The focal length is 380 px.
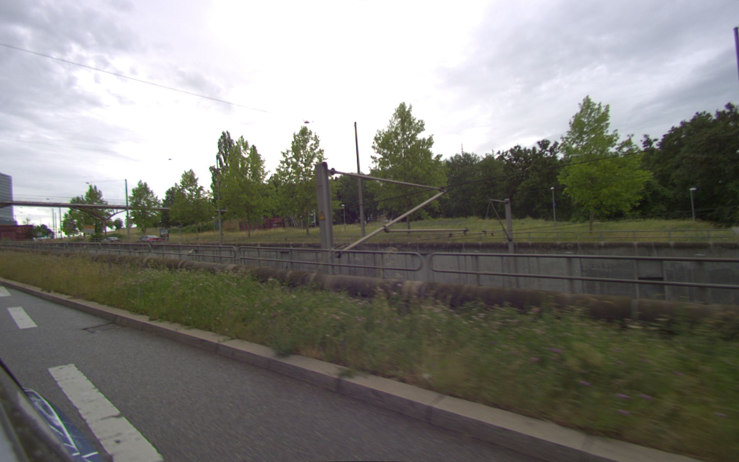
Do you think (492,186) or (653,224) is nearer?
(653,224)

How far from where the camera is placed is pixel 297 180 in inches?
1759

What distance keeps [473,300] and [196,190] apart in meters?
55.1

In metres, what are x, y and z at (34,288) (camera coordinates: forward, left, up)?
(11.40, 9.79, -1.68)

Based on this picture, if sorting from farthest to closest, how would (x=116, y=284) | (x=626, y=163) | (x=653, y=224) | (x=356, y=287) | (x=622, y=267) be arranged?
(x=653, y=224) > (x=626, y=163) > (x=356, y=287) > (x=622, y=267) > (x=116, y=284)

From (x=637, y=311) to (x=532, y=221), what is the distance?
32732mm

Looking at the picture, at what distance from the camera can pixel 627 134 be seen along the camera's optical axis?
26.4m

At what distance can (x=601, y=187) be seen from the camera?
88.7 feet

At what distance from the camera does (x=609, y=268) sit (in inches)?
603

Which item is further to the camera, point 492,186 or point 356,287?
point 492,186

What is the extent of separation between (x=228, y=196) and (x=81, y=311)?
145ft

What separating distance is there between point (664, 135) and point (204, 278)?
55.7 m

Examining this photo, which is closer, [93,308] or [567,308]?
[93,308]

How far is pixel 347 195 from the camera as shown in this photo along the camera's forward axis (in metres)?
79.4

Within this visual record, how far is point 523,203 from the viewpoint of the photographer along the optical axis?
51155 mm

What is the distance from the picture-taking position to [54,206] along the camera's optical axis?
73.8 m

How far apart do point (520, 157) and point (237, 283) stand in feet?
180

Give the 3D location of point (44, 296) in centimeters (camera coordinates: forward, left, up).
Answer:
(987, 820, -168)

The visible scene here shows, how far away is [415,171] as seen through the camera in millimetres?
32649

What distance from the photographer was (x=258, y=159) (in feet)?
182

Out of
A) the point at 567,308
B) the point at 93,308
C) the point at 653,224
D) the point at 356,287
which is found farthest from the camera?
the point at 653,224

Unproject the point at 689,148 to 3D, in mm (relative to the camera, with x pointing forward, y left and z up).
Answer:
(40145, -34104, 8248)

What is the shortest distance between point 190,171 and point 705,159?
218ft
